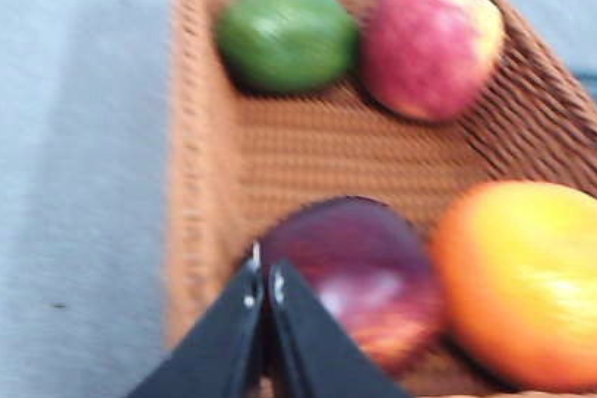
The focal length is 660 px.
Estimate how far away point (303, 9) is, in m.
0.346
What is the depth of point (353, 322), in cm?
19.4
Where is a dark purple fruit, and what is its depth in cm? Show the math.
Position in the image: (359, 278)
Opposite edges: (300, 209), (436, 334)
Apparent size = sqrt((436 - 300)^2 + (334 - 209)^2) = 185 px
Real size: about 5.7 cm
Distance from the camera = focal length * real size / apparent size = 660 * 5.7 / 185 = 20.3 cm
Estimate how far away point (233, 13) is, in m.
0.344
